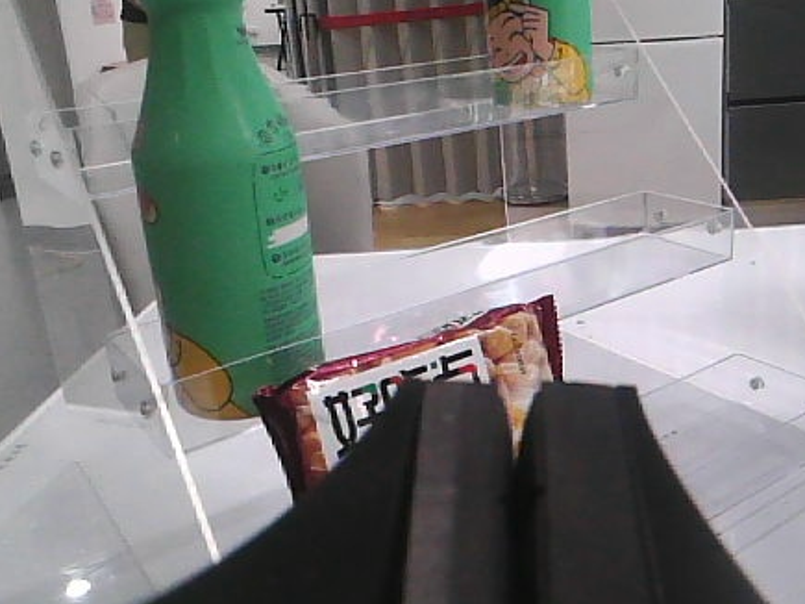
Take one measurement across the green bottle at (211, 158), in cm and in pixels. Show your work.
Physical size ≈ 6.3 cm
Opposite edges: (135, 172), (297, 143)
Size in pixels = √((297 − 135)² + (172 − 143)²) = 165 px
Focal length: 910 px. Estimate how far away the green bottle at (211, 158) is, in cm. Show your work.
Depth = focal length × physical size ÷ size in pixels = 910 × 6.3 ÷ 165 = 34.7 cm
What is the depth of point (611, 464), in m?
0.091
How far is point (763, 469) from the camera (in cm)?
50.5
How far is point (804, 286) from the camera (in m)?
0.773
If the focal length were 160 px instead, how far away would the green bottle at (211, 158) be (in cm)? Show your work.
Depth = focal length × physical size ÷ size in pixels = 160 × 6.3 ÷ 165 = 6.1 cm
